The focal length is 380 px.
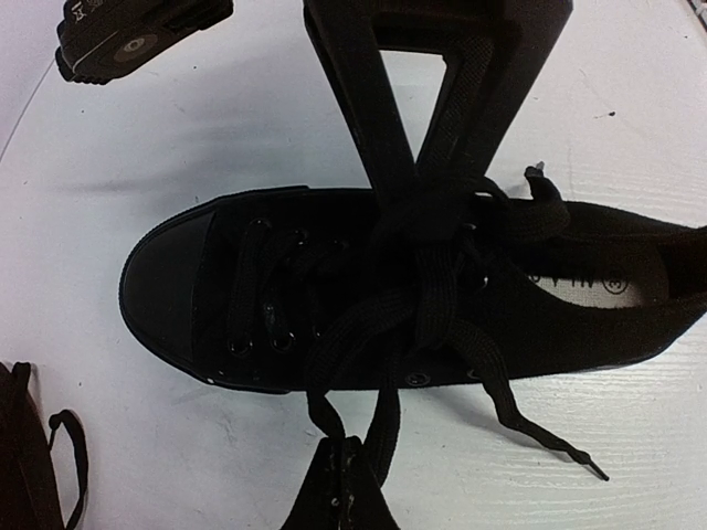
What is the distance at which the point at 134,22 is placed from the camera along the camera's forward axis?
0.08 m

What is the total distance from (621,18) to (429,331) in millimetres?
288

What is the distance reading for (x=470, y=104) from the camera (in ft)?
0.28

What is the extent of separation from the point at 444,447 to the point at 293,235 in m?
0.11

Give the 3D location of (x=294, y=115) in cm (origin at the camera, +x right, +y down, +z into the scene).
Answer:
(-2.9, -8.4, 21.0)

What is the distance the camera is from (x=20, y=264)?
233mm

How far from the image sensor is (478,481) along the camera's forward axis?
5.26 inches

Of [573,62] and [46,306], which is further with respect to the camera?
[46,306]

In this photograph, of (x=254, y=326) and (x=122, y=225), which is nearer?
(x=254, y=326)

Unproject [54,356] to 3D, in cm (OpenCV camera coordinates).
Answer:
(-19.6, 6.6, 19.7)

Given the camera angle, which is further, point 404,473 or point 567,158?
point 567,158

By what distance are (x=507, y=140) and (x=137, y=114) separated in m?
0.26

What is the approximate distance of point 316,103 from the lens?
21.0 centimetres

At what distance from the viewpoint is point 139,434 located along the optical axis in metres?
0.17

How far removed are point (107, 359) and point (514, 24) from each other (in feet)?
0.80

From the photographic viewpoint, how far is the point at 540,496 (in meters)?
0.12

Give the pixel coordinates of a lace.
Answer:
(436,287)

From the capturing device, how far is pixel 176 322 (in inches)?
5.26
